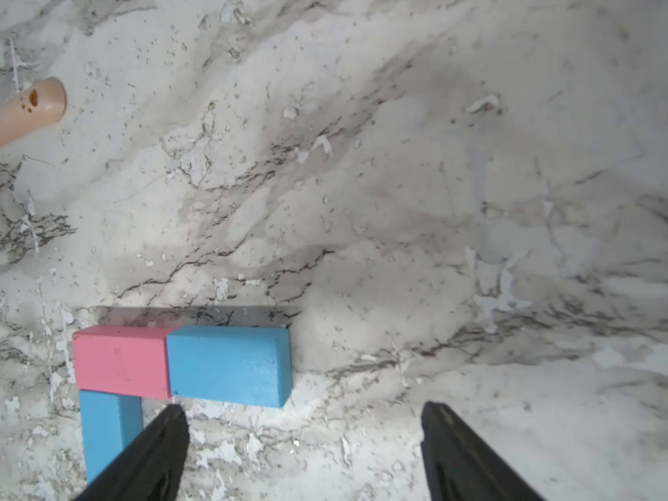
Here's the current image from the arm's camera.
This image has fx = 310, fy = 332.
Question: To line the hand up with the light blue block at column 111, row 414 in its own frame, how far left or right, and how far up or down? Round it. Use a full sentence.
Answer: In the tool frame, pointing the fingers straight at the light blue block at column 111, row 414 calls for a shift of 10 cm left and 6 cm down.

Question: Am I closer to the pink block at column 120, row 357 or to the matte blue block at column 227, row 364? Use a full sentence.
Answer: Considering the pink block at column 120, row 357 and the matte blue block at column 227, row 364, the one nearest the gripper tips turns out to be the matte blue block.

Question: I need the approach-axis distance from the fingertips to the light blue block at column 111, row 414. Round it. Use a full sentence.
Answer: The axial distance from the jaws to the light blue block at column 111, row 414 is 4 cm.

